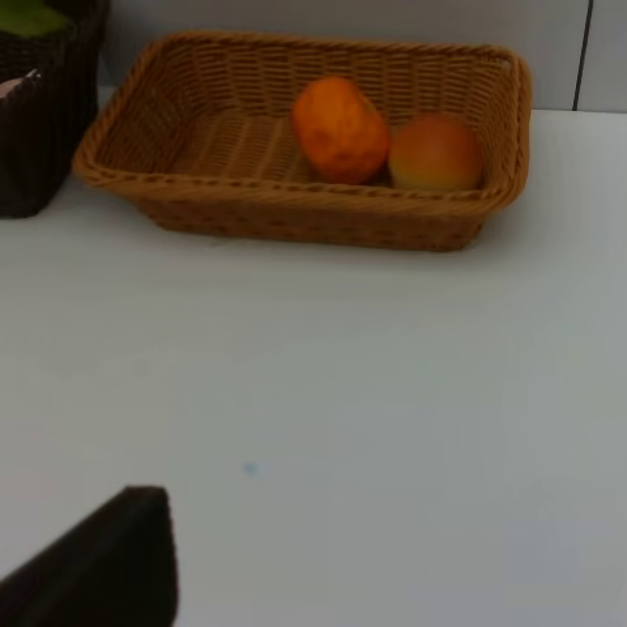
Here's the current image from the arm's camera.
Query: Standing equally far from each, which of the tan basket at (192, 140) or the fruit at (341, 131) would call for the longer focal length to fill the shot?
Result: the fruit
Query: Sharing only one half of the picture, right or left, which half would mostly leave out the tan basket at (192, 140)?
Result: right
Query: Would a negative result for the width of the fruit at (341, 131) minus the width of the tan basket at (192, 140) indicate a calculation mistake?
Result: no
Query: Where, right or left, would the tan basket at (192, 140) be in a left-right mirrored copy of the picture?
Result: right
